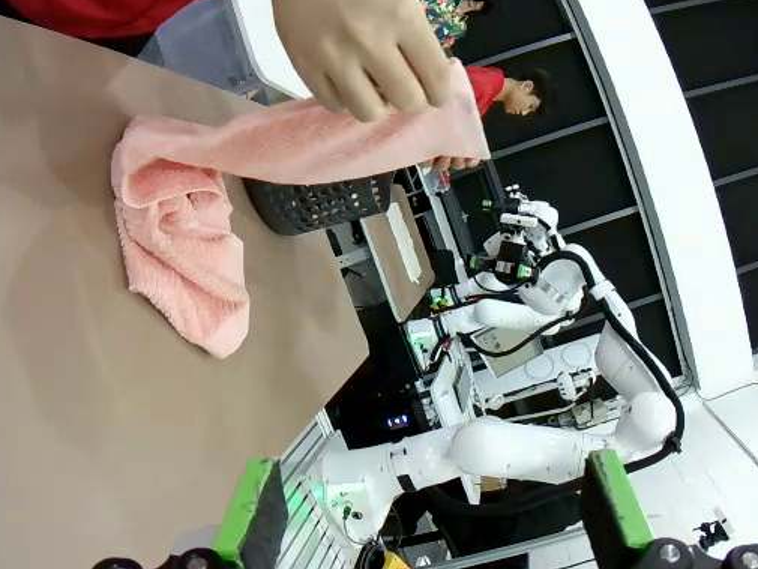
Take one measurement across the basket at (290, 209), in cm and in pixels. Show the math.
True size ≈ 23.1 cm
Edges: (255, 207), (388, 202)
Size in the image = √((388 - 255)² + (207 - 202)²) = 133 px
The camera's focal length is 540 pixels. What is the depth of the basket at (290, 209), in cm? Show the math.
Depth = focal length · true size / size in the image = 540 · 23.1 / 133 = 93.8 cm
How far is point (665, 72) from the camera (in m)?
3.54
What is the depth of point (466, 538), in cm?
239.1
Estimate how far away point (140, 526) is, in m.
0.42
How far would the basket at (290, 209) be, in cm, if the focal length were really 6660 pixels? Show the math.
Depth = focal length · true size / size in the image = 6660 · 23.1 / 133 = 1156.7 cm
